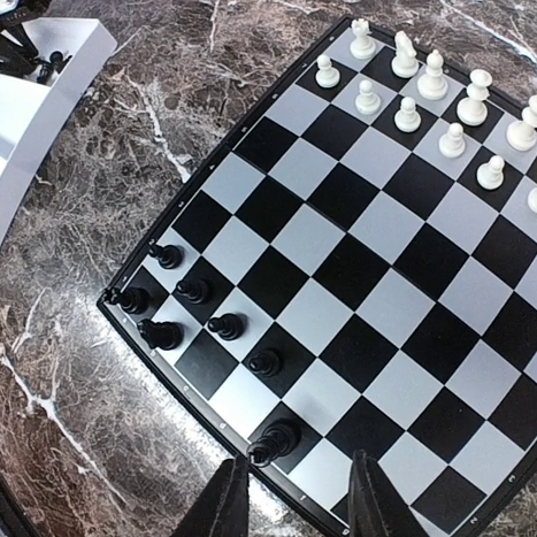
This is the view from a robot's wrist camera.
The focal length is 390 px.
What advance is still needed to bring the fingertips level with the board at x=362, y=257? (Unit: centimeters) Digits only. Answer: 13.8
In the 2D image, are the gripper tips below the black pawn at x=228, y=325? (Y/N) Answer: Y
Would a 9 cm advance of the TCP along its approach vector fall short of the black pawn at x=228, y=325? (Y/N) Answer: Y
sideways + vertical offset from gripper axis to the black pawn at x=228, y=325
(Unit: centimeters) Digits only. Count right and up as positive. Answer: (-3.9, -3.0)
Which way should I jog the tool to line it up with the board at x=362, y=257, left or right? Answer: right
